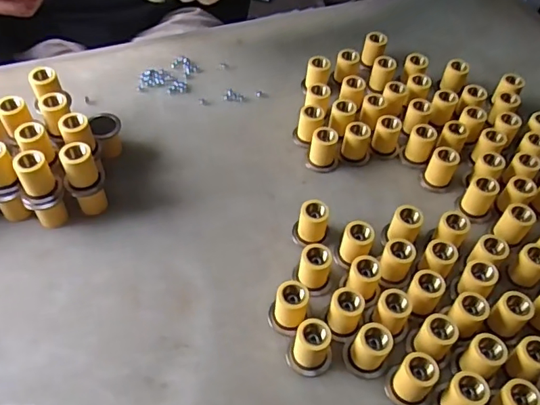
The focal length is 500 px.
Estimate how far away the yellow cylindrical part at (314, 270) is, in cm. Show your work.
Opposite edges: (314, 243), (314, 290)
Real size ≈ 3.5 cm
Size in the image = 290 − 243 = 47 px
Depth = focal length × real size ÷ size in the image = 500 × 3.5 ÷ 47 = 37.2 cm
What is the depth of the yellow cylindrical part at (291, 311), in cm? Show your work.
Opposite edges: (298, 282), (279, 332)
Real size ≈ 3.7 cm
Size in the image = √((298 − 279)² + (332 − 282)²) = 53 px
Depth = focal length × real size ÷ size in the image = 500 × 3.7 ÷ 53 = 34.9 cm
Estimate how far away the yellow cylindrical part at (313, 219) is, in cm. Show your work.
Opposite edges: (312, 199), (312, 243)
Real size ≈ 3.5 cm
Size in the image = 243 − 199 = 44 px
Depth = focal length × real size ÷ size in the image = 500 × 3.5 ÷ 44 = 39.8 cm
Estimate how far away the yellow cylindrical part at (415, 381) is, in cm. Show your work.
Opposite edges: (430, 356), (400, 400)
Real size ≈ 3.4 cm
Size in the image = √((430 − 400)² + (400 − 356)²) = 53 px
Depth = focal length × real size ÷ size in the image = 500 × 3.4 ÷ 53 = 32.1 cm
